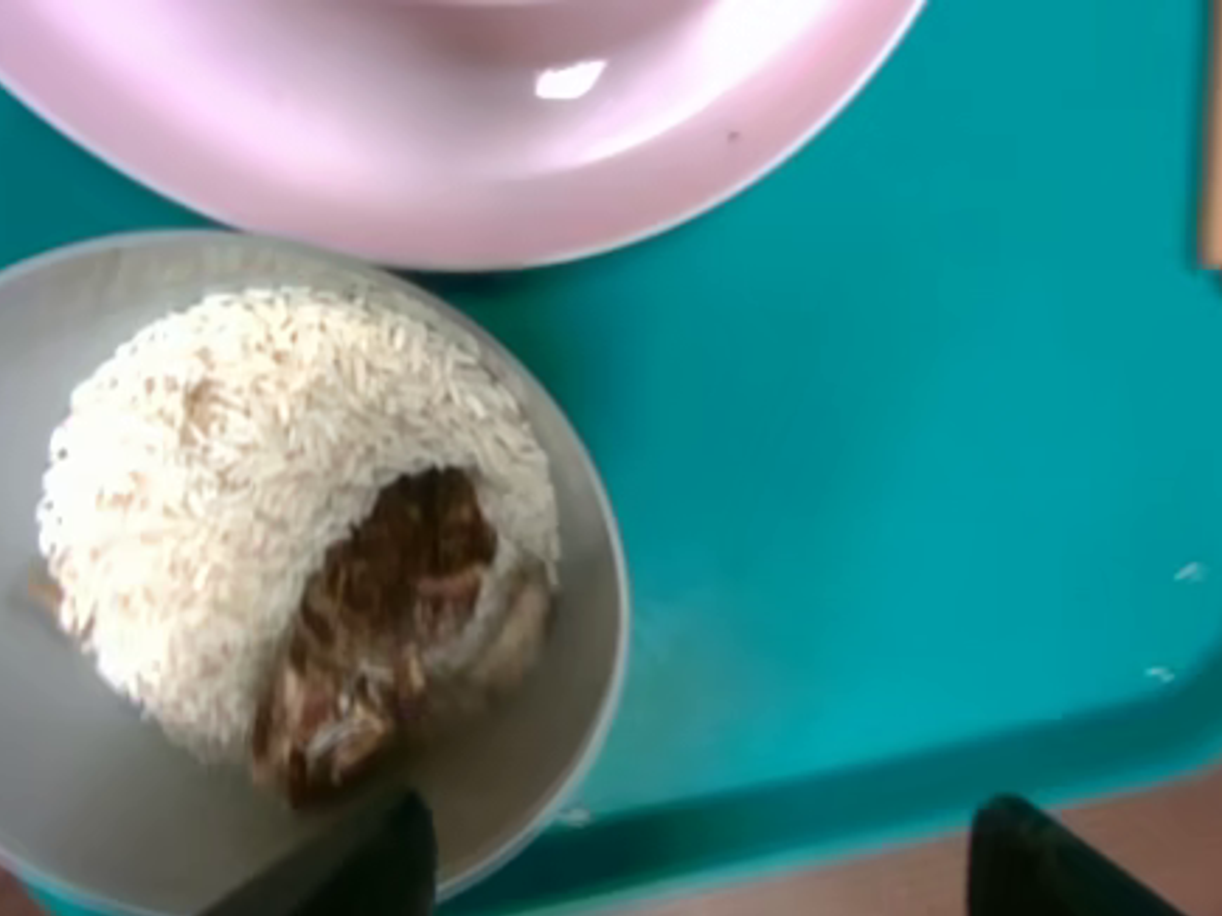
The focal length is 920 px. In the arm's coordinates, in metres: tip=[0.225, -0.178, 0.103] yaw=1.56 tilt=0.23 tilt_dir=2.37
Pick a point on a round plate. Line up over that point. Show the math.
Round plate: pixel (456, 136)
Spot straight below the gripper: (622, 520)
Offset right in the image ≈ -0.030 m
Offset up in the image ≈ 0.077 m
Image right, in the arm's axes = (cos(yaw), sin(yaw)) = (cos(1.56), sin(1.56)) = (0.011, 1.000)
Image up, in the arm's axes = (-sin(yaw), cos(yaw)) = (-1.000, 0.011)
Move = offset right * image right + offset up * image up = -0.030 * (0.011, 1.000) + 0.077 * (-1.000, 0.011) = (-0.077, -0.029) m
Goal = tip + move = (0.225, -0.178) + (-0.077, -0.029) = (0.148, -0.207) m
Distance to move = sqrt((-0.077)^2 + (-0.029)^2) = 0.082 m
Lined up before the move (within 0.02 m)? 0.082 >= 0.02, so no
